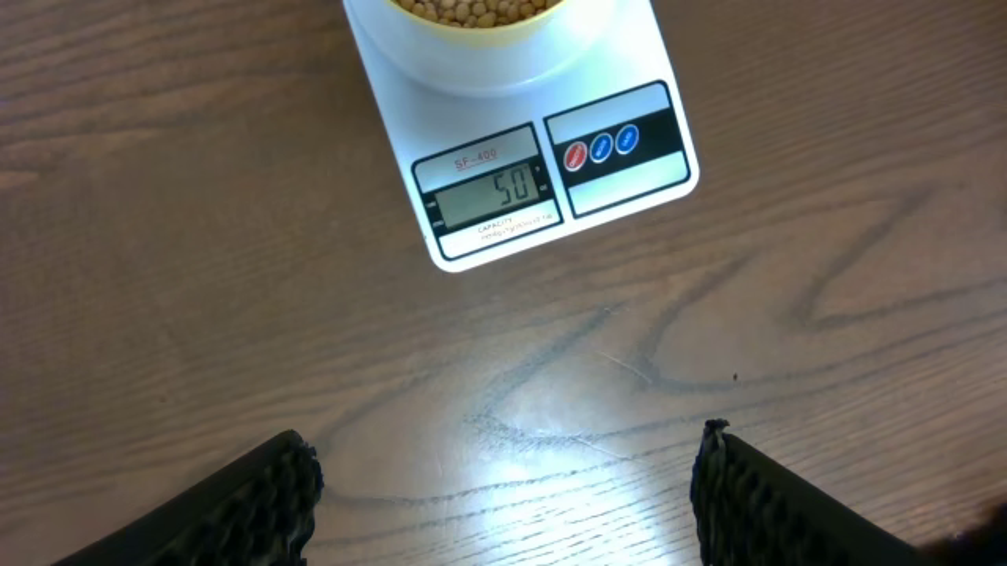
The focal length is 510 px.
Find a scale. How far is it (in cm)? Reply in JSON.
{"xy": [537, 162], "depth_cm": 26.9}
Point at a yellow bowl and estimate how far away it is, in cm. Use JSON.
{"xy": [480, 38], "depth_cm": 21.0}
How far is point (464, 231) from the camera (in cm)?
27.1
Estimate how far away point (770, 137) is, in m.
0.289
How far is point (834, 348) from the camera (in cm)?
29.3
